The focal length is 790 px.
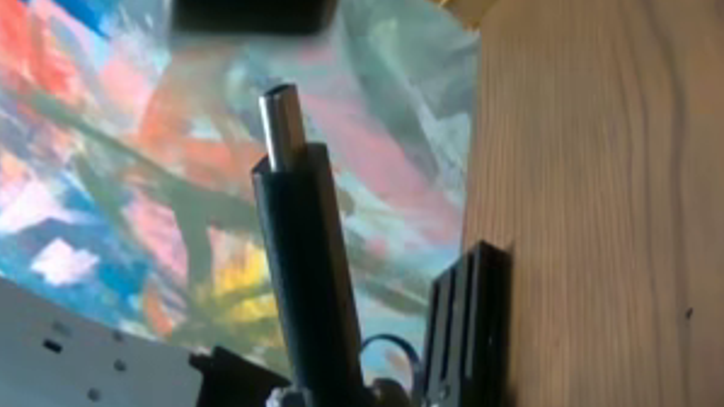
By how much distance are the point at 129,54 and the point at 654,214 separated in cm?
70.9

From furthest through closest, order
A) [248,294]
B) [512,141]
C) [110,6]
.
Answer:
[248,294] → [110,6] → [512,141]

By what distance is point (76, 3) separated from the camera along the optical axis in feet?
2.931

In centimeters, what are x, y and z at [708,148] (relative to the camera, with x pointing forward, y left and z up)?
(38.4, -16.6, 2.7)

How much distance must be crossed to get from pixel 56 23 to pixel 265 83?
0.263 metres

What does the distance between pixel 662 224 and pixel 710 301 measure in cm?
6.0

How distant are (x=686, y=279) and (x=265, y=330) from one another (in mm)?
981

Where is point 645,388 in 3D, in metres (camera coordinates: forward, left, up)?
(0.351, -0.122, -0.080)

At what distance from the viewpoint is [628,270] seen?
399mm

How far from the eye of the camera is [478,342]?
468 mm

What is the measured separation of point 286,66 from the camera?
906mm

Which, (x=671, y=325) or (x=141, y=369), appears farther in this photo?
(x=671, y=325)

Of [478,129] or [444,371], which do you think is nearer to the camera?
[444,371]

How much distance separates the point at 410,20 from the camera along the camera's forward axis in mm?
837

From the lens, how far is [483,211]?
0.586 metres

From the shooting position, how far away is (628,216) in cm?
41.8

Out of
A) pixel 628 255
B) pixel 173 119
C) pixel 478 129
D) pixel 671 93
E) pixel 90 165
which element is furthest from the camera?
pixel 90 165

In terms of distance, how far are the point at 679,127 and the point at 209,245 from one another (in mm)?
841

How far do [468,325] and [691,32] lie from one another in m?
0.210

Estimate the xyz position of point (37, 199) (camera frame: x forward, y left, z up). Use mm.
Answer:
(1147, 484, 5)

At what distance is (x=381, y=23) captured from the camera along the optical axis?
2.769ft

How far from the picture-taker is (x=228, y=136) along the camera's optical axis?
0.999 metres

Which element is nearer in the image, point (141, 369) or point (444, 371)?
point (141, 369)
